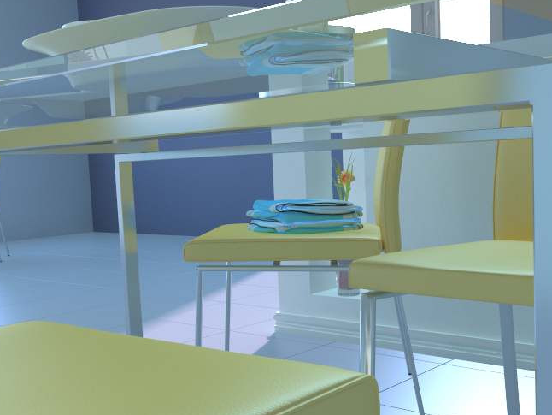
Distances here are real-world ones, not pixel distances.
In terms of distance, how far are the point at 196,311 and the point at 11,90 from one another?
0.98 meters

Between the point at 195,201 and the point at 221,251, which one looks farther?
the point at 195,201

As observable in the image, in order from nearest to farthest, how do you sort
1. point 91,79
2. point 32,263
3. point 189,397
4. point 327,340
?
point 189,397, point 91,79, point 327,340, point 32,263

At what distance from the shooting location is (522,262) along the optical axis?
3.20 feet

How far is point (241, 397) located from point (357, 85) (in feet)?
0.65

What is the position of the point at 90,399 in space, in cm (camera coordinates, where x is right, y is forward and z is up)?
(-12, 47, -12)

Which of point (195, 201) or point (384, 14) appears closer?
point (384, 14)

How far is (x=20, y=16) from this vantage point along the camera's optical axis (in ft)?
20.8

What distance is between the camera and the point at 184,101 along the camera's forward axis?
2.26ft

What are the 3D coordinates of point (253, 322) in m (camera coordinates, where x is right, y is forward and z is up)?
(-0.08, 2.53, -0.38)

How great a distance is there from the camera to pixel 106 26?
0.48m

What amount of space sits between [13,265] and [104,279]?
3.43 ft

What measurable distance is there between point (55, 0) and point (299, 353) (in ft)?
17.5

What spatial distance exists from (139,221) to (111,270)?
2.34 m

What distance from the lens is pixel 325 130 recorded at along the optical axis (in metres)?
2.32

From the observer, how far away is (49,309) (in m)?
2.97

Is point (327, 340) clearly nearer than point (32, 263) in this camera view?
Yes

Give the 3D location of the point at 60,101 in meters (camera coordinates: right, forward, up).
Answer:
(-0.18, 0.64, 0.09)

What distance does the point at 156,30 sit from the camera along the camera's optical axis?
48cm

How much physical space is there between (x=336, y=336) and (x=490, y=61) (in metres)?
1.83

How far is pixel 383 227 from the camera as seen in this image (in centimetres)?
145

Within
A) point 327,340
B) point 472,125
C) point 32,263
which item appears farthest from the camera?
point 32,263

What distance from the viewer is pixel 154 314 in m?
2.76
